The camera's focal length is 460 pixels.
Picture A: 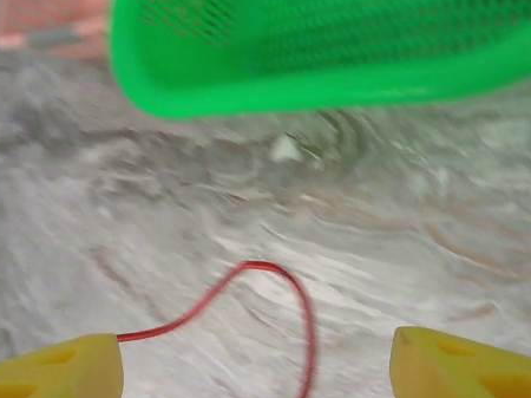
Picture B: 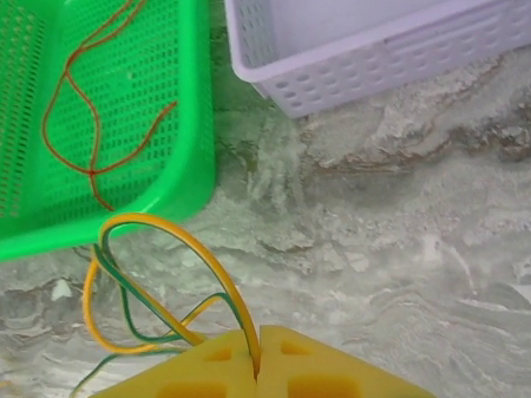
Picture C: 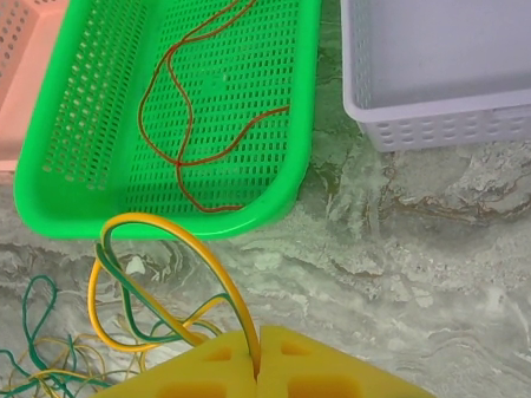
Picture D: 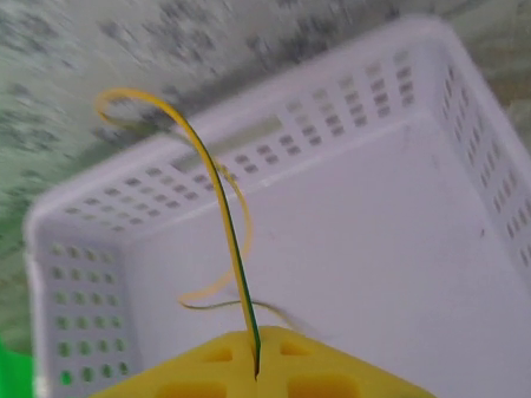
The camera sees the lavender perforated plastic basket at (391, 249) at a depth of 27 centimetres.
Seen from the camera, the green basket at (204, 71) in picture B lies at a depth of 31 centimetres.
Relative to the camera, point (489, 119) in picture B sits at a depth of 30 centimetres.
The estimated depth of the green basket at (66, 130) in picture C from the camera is 43 centimetres.
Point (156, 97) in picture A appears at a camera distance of 25 centimetres.
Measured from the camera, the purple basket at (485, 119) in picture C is 32 centimetres away.
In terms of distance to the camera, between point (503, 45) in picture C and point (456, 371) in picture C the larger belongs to point (503, 45) in picture C.
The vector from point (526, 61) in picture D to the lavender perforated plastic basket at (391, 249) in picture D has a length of 14 centimetres.
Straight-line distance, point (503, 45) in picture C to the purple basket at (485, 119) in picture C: 11 centimetres.
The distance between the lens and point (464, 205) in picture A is 24 centimetres.
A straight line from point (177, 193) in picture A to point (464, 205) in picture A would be 21 centimetres long.
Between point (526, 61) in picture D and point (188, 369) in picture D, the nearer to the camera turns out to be point (188, 369) in picture D.
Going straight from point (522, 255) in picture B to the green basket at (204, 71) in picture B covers 23 centimetres.
